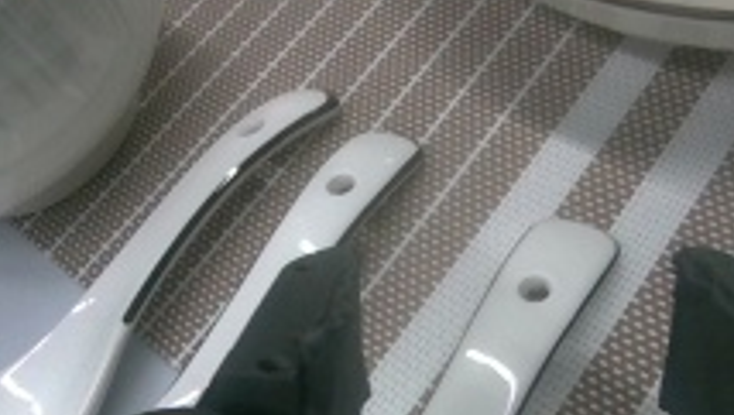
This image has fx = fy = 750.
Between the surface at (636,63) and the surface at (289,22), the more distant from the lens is the surface at (289,22).
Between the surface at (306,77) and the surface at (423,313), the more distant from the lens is the surface at (306,77).
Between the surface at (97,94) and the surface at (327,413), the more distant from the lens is the surface at (97,94).
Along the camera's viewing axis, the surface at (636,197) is 14 cm out.
